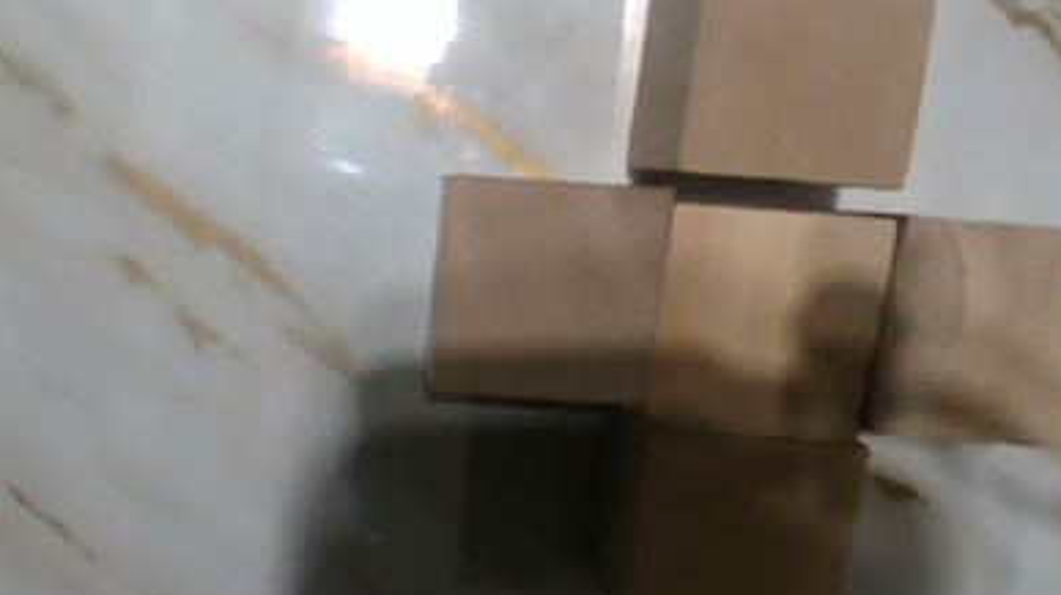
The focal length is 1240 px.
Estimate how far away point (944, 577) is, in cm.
40.6
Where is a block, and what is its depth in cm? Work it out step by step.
Location: (1002, 292)
Edges: (984, 438), (1006, 226)
Span in the image = √((1006 - 984)² + (438 - 226)²) = 213 px
Physical span ≈ 5.6 cm
Depth = focal length × physical span / span in the image = 1240 × 5.6 / 213 = 32.6 cm
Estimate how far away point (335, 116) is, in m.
0.375
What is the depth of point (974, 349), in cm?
32.8
